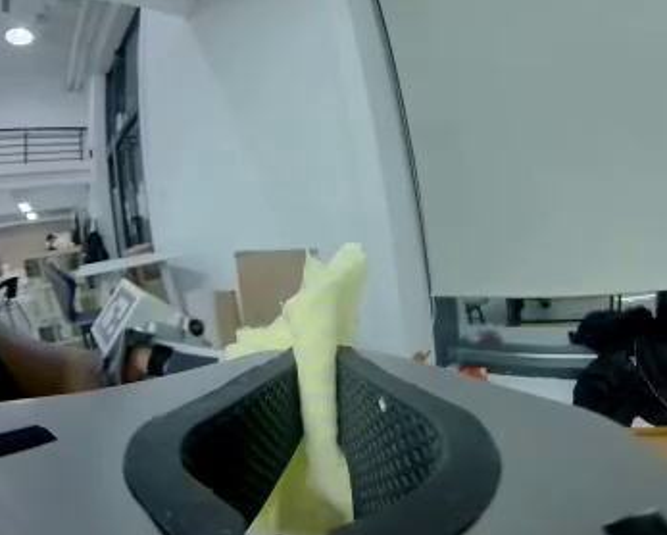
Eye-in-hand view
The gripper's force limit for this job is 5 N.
Operator: Is the point at (310, 447) more distant from the camera than 0.07 meters?
Robot: yep
Operator: what is distance of the point at (312, 393) to the camera
Roughly is fine.
Robot: around 0.1 meters
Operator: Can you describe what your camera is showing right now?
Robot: My dark, textured gripper fingers are around a crumpled pale yellow cloth-like material, with a grey surface, a white wall, cardboard boxes and a large indoor space behind.
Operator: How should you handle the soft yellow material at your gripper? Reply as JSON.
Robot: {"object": "soft yellow material", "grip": "gentle but firm pinch", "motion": "lift slowly and smoothly", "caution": "avoid snagging or tearing it"}
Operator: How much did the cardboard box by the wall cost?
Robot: I can't tell the cost of the cardboard box from a photo.
Operator: How far is the point at (164, 214) from where the picture was taken? Roughly is fine.
Robot: around 2.1 meters
Operator: Can you estimate how far the point at (248, 268) is from the point at (270, 416)? Roughly is fine.
Robot: around 1.4 meters
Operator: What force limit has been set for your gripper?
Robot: 5 N
